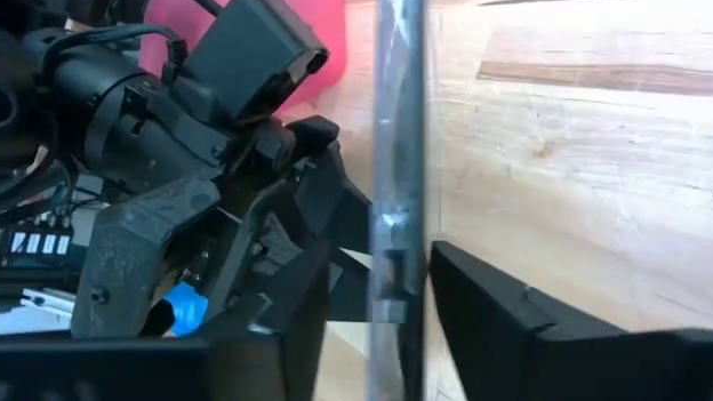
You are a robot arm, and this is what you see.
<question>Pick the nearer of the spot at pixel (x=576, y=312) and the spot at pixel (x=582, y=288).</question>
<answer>spot at pixel (x=576, y=312)</answer>
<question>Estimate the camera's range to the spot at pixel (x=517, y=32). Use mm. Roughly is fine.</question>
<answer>198</answer>
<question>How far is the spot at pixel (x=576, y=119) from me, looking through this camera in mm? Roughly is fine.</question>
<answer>173</answer>
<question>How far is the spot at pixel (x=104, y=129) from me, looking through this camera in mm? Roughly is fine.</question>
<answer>147</answer>
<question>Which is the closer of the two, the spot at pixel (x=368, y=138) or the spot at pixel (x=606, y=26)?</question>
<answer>spot at pixel (x=606, y=26)</answer>
